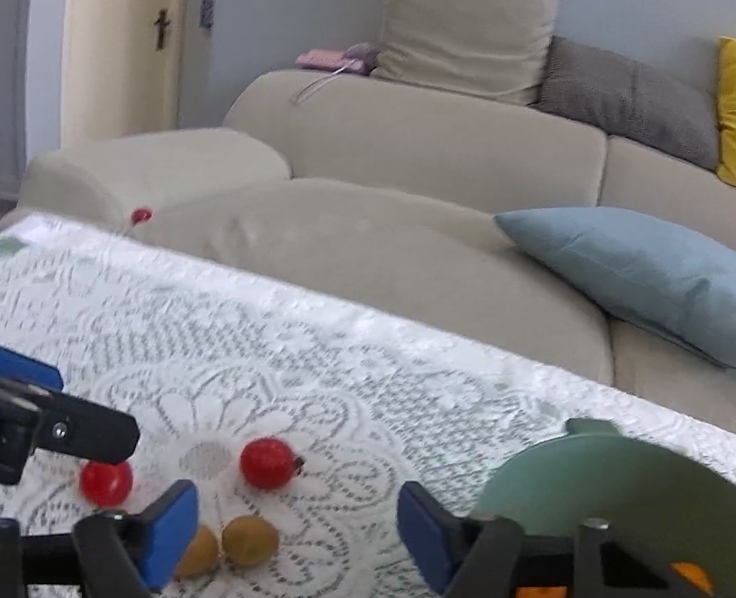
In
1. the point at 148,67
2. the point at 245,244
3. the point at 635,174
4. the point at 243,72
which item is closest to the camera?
the point at 245,244

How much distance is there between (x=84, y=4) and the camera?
1.98m

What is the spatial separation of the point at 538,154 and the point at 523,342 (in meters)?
0.74

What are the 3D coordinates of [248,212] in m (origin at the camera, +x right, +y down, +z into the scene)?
(-0.186, -0.139, 0.796)

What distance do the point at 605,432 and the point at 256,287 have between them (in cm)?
40.5

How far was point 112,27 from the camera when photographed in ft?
7.30

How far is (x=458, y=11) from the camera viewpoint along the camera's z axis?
1.17 m

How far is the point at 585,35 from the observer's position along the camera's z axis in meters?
1.17

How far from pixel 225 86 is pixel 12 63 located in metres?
1.23

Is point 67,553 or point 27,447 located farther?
point 27,447

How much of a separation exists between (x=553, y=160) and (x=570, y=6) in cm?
48.2

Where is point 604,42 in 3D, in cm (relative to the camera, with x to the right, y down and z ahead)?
(64.5, -69.6, 115.2)

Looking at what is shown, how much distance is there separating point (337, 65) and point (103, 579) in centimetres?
145.9

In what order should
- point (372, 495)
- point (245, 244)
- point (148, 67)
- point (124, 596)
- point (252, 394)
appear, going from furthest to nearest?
1. point (148, 67)
2. point (245, 244)
3. point (252, 394)
4. point (372, 495)
5. point (124, 596)

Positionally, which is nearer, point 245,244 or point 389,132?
point 245,244

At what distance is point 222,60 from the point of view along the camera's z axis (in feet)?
5.05

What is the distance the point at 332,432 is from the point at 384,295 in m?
0.27

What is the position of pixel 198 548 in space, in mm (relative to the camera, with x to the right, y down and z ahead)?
(-76, 114, 208)

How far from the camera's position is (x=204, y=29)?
8.483 ft

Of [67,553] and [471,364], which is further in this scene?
[471,364]

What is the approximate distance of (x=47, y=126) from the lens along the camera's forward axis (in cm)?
199.7

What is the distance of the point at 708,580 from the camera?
0.20 m

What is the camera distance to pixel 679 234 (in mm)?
653
